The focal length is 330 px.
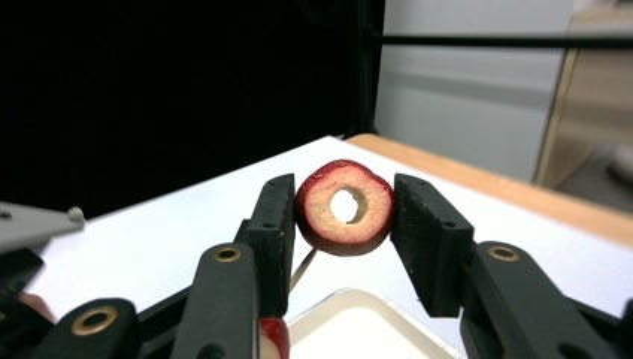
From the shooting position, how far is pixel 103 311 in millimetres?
55

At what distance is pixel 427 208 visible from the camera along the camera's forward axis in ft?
0.246

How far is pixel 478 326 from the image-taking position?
63 mm

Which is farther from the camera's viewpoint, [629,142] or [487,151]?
[487,151]

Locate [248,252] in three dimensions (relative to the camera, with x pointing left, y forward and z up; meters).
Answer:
(0.014, 0.067, -0.015)

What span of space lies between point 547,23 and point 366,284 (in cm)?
132.6

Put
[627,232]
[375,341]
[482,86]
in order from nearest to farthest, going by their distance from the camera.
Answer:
[375,341] < [627,232] < [482,86]

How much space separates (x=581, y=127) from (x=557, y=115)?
9.0cm

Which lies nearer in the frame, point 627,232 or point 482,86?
point 627,232

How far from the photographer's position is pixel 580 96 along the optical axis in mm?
1187

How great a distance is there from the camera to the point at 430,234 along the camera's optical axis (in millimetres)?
73

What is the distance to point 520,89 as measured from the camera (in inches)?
51.70

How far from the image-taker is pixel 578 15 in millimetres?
1087

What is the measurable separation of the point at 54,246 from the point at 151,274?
6.50 inches

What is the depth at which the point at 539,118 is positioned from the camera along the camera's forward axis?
1300 mm

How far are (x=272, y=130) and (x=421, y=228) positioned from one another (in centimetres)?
141.3

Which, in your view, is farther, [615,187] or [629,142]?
[615,187]

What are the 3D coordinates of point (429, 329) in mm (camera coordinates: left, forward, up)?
(-89, 255, -119)

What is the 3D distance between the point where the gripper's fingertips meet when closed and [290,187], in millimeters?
25

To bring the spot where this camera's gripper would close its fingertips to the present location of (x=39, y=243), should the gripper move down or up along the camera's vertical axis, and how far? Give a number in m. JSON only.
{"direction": "down", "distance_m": 0.020}

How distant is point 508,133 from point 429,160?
1079 mm

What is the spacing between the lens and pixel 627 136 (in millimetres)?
1129

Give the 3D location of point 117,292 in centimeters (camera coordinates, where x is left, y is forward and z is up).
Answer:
(20.0, 32.4, -11.4)

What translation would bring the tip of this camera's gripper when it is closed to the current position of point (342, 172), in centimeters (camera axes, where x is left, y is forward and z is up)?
(0.2, -3.1, 0.8)

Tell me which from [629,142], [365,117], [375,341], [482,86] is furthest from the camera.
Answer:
[365,117]

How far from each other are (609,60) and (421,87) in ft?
2.341

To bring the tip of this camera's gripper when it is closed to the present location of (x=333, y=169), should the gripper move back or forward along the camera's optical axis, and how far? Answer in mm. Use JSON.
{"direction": "back", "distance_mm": 31}
